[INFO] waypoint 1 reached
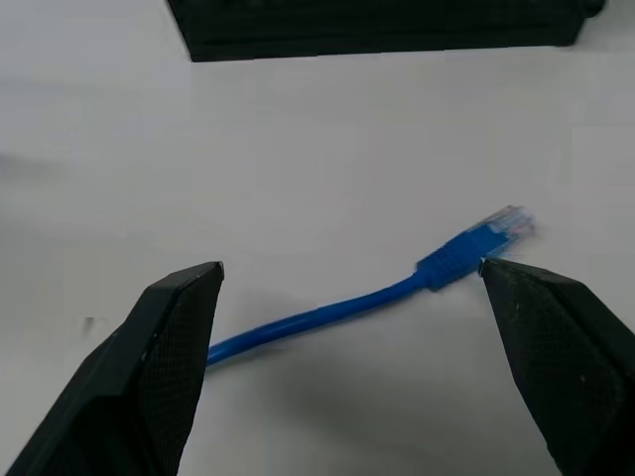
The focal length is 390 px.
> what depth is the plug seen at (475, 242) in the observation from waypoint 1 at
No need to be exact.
~5 inches
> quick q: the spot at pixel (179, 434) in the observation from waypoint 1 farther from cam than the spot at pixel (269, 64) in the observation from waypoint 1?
no
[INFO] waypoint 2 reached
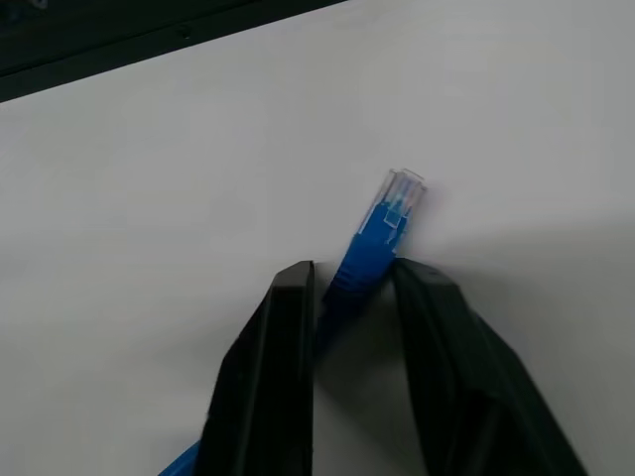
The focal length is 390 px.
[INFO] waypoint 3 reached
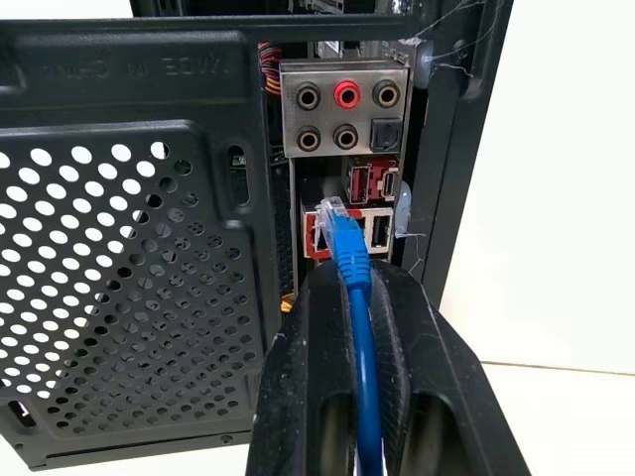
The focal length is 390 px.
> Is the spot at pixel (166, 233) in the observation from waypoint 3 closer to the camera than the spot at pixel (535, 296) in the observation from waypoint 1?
no
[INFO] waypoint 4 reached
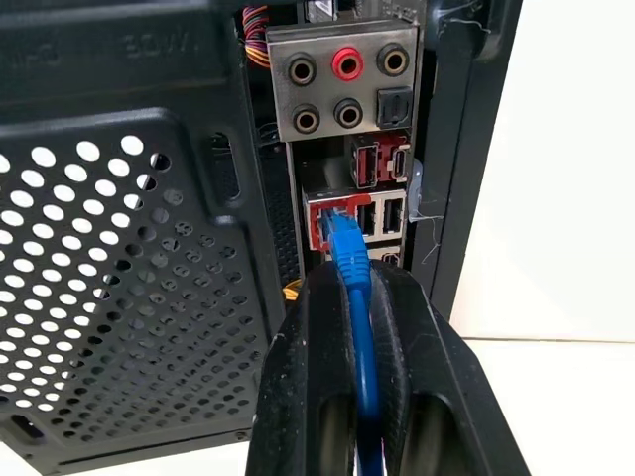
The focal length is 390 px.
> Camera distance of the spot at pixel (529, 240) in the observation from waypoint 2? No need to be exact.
~4 inches
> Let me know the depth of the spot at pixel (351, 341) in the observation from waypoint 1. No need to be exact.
~5 inches
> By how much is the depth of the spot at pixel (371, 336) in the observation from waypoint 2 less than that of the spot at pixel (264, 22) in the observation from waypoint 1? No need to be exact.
4 inches
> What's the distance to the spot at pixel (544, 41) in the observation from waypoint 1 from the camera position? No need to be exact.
~7 inches
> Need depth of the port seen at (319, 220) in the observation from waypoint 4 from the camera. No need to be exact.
~5 inches
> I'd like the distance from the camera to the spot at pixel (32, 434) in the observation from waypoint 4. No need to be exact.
~6 inches
